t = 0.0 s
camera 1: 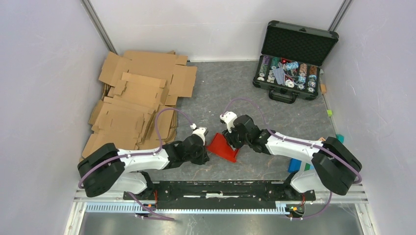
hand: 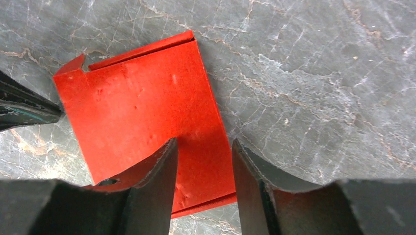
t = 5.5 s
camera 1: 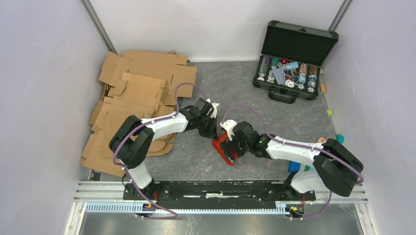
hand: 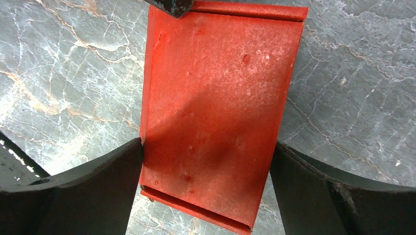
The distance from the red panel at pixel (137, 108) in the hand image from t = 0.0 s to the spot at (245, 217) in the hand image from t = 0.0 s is 10.1 cm.
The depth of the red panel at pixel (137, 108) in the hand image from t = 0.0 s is 14.9 cm.
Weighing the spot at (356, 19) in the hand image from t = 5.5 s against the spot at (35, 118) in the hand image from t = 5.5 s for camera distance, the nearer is the spot at (356, 19) in the hand image from t = 5.5 s.
